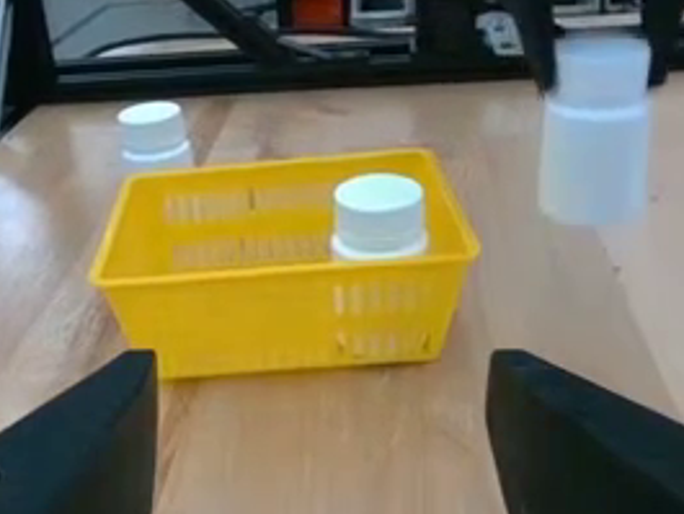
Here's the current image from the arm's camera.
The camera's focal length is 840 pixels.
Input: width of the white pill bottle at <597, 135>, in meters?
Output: Close to 0.040 meters.
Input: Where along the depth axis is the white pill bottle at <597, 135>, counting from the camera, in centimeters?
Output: Its depth is about 32.1 centimeters.
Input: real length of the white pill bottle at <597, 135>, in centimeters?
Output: I'd guess 7.5 centimeters.
